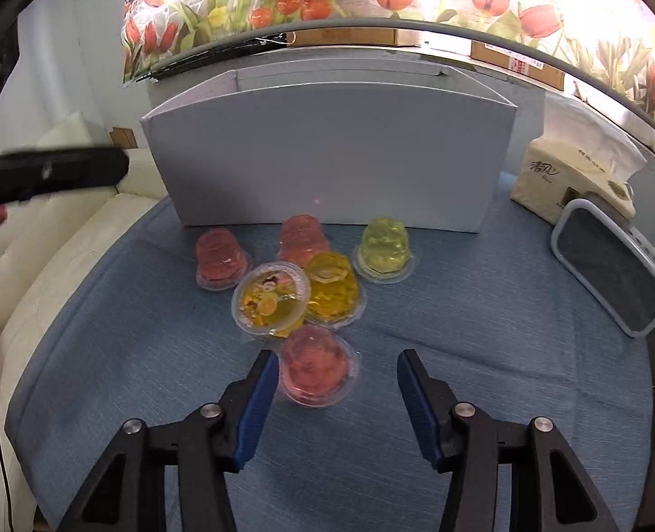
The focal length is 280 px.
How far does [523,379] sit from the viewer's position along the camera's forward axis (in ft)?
0.432

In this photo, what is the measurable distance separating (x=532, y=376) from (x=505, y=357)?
0.024 metres

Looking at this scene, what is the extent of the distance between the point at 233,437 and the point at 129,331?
17.1 cm

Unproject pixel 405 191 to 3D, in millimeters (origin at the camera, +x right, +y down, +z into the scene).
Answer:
(60, -58, 203)

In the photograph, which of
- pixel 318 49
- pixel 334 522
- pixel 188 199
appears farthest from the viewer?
pixel 318 49

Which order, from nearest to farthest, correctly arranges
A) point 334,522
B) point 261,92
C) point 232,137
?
point 334,522, point 261,92, point 232,137

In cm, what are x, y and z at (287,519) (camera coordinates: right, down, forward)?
(-2.1, 12.4, 9.4)

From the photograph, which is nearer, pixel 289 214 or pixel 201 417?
pixel 201 417

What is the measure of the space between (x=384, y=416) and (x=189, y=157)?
9.07 inches

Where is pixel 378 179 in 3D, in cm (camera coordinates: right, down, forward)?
(3.7, -6.5, 19.8)

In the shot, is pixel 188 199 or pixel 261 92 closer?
pixel 261 92

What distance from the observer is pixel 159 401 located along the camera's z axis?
13.8cm

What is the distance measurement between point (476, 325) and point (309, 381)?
4.52 inches

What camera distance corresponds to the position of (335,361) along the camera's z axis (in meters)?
0.132

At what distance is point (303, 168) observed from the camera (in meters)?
0.199

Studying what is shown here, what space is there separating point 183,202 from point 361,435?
0.237 m

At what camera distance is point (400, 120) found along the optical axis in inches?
6.35

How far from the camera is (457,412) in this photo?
6.5cm

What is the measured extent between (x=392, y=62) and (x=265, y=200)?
0.249 m

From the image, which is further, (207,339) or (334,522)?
(207,339)

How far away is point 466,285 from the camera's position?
0.185 m

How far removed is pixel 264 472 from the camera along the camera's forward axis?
112 millimetres

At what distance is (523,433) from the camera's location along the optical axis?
0.184 ft
